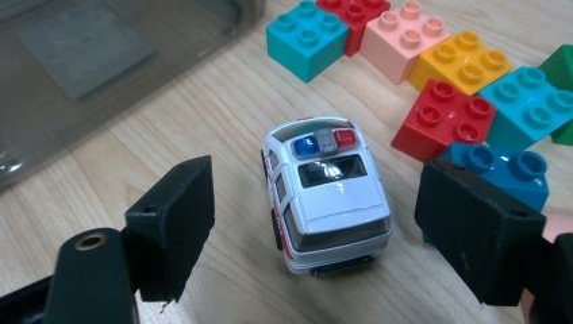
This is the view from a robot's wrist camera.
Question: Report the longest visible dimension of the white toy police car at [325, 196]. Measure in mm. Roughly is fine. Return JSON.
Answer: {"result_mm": 57}

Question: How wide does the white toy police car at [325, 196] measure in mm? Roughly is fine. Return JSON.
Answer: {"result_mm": 39}

